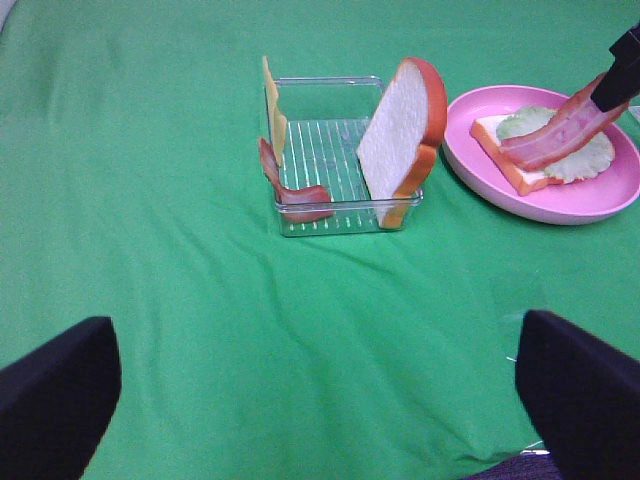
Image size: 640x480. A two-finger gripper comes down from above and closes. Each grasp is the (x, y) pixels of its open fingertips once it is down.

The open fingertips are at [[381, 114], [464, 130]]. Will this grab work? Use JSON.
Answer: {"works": true}

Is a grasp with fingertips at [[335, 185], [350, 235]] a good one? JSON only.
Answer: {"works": true}

